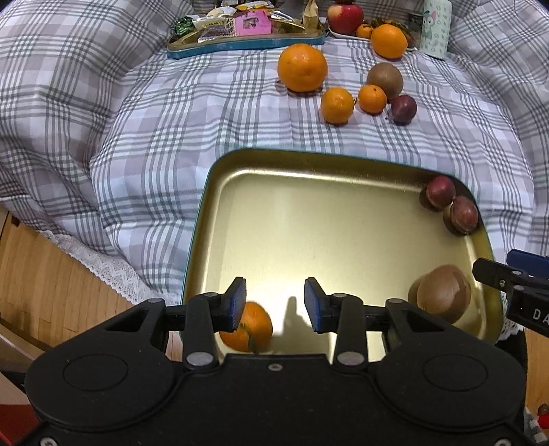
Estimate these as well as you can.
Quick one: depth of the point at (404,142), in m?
~0.275 metres
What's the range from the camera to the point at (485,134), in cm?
~28.6 centimetres
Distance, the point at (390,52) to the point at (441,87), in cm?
~11.0 centimetres
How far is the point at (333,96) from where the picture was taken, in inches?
~10.3 inches
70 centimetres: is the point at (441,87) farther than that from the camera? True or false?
false
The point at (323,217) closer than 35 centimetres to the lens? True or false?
true
